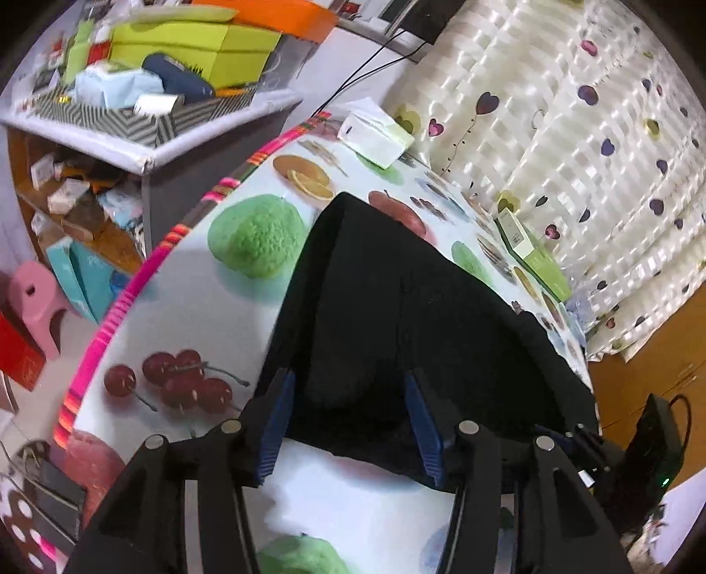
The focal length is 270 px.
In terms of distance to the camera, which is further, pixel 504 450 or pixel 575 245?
pixel 575 245

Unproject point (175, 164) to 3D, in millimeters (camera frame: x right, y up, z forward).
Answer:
(-203, 165, 240)

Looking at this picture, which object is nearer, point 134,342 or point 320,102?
point 134,342

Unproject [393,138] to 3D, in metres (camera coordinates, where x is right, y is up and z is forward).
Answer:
(0.065, 0.235, 0.329)

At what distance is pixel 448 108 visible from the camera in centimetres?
44.8

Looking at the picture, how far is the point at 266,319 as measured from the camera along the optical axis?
0.488 feet

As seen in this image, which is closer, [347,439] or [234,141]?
[347,439]

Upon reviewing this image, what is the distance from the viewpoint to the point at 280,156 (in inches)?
9.90

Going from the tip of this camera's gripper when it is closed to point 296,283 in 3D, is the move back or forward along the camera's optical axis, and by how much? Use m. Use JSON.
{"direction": "forward", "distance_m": 0.035}

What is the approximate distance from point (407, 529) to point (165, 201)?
400 millimetres

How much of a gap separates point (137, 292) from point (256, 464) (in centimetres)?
11.7

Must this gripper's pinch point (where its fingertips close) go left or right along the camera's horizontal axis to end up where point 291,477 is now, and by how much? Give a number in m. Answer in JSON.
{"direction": "left", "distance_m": 0.027}

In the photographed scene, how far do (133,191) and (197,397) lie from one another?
1.754 feet

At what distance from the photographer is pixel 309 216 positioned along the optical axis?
21.7cm

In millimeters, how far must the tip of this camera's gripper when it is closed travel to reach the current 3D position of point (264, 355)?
45

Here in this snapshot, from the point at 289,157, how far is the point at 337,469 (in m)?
0.29

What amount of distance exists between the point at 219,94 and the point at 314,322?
311mm

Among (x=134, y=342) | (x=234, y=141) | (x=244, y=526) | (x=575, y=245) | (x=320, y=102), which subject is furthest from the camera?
(x=575, y=245)

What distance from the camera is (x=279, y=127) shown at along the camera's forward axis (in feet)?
1.72

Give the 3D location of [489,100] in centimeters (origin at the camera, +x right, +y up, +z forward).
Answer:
(29.0, 41.9, 38.3)

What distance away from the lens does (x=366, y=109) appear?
0.36 meters

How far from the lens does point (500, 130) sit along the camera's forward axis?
0.41m

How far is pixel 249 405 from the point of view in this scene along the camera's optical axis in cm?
8.3

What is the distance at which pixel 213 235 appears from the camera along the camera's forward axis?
0.526 ft

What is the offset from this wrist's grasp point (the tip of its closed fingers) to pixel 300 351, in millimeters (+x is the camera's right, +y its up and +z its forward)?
(-24, 11, 2)

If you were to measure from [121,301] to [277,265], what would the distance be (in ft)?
0.34

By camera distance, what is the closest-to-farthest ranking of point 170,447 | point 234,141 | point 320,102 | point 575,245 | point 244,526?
point 244,526, point 170,447, point 234,141, point 320,102, point 575,245
